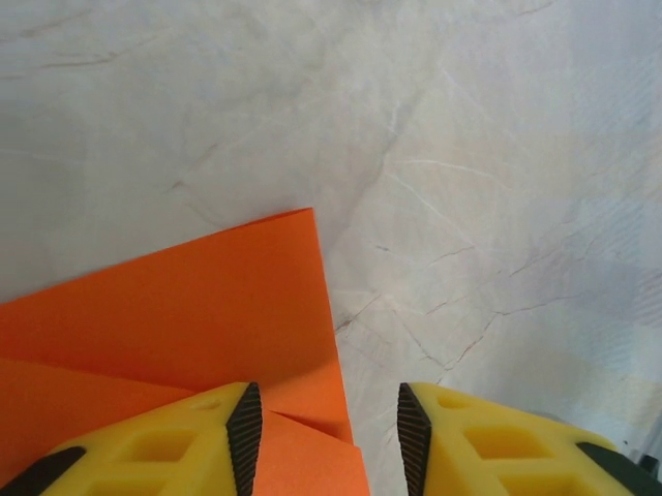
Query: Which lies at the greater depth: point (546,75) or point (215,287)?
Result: point (546,75)
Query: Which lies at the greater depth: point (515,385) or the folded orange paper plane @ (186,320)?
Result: point (515,385)
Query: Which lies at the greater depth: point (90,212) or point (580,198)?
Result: point (580,198)
